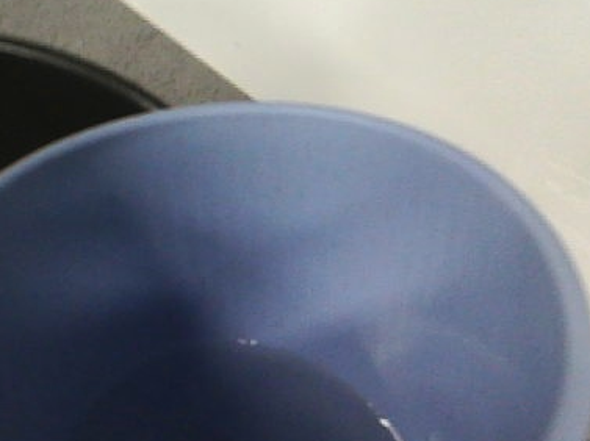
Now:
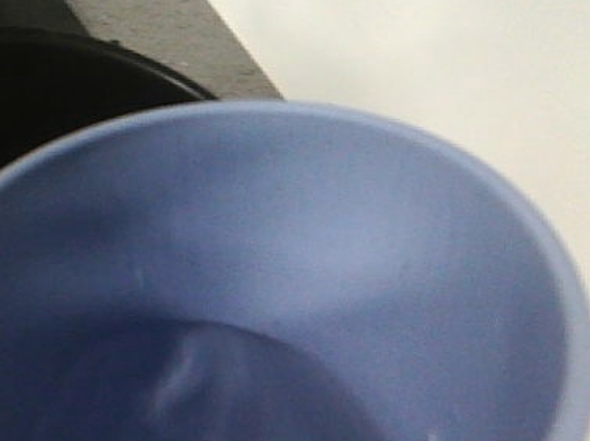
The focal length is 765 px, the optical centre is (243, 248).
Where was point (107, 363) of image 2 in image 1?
out of view
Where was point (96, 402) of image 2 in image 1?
out of view
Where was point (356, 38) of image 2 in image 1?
out of view
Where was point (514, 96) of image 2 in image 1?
out of view
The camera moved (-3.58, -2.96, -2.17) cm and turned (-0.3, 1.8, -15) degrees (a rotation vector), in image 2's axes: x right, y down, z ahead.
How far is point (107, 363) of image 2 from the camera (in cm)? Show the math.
Match in image 1: out of view, so can't triangulate
Depth by eye ≈ 14.9 cm
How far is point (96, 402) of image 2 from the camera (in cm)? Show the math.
Match in image 1: out of view, so can't triangulate
Depth by eye ≈ 14.6 cm
